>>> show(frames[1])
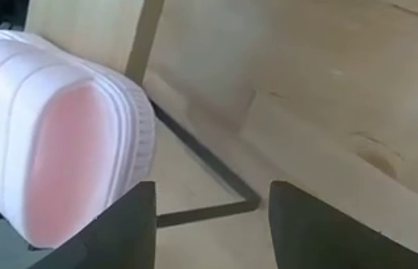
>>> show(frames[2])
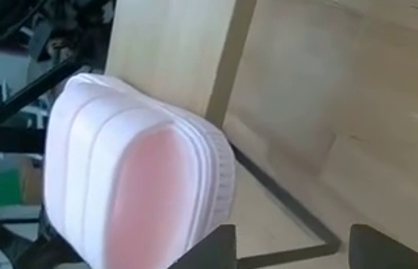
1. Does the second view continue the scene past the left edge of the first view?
yes
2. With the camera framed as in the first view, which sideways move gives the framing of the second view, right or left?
left
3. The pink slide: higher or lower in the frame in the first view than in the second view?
higher
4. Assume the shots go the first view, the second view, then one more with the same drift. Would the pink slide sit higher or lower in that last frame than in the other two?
lower
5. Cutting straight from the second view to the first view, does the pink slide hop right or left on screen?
left
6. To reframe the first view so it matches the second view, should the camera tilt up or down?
up
